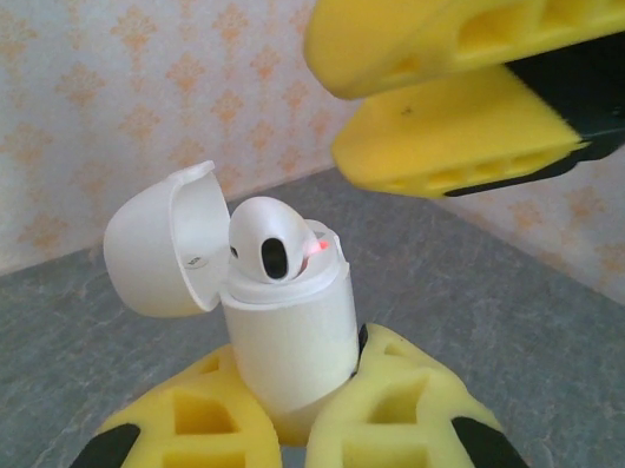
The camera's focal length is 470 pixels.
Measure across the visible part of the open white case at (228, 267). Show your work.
Real size ≈ 4.2 cm
Edge pixels: (142, 192), (351, 373)
Size in the image = √((351 − 142)² + (373 − 192)²) = 276 px
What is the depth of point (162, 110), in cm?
64.7
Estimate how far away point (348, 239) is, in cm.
72.5
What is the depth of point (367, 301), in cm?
60.7
